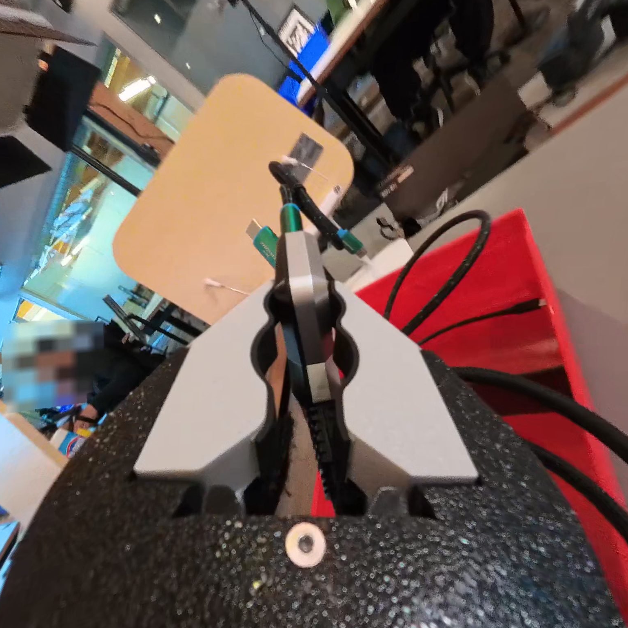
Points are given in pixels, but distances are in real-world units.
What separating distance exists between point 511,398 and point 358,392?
26.8 centimetres

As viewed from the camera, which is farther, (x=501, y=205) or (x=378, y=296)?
(x=501, y=205)

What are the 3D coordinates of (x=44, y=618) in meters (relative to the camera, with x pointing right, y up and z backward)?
(-0.036, -0.040, -0.041)

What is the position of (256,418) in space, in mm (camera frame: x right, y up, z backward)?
(-13, -24, -73)

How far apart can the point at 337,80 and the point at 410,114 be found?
2.187 ft

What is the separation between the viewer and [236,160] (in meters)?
0.473

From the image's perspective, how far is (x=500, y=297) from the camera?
36.5cm

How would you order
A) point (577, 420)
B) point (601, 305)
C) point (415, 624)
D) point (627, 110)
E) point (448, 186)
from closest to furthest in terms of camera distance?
point (415, 624), point (577, 420), point (601, 305), point (627, 110), point (448, 186)

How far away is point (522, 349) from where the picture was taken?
33.4 cm

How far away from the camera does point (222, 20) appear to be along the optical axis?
3.148 m

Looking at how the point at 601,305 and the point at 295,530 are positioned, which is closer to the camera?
the point at 295,530

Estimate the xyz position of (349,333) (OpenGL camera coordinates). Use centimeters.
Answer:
(1.0, -0.6, -10.1)

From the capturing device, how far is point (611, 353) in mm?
283

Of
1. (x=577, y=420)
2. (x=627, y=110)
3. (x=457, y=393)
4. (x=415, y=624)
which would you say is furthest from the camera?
(x=627, y=110)

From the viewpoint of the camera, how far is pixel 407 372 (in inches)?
3.44

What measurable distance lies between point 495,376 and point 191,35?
4356mm

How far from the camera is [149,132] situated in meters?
2.515

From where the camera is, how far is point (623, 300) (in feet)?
0.976

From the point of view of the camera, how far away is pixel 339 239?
0.554 ft

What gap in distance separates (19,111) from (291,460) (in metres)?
0.769

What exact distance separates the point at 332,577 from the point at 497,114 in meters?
0.676

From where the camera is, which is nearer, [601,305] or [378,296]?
[601,305]

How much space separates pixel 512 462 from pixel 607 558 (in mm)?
254
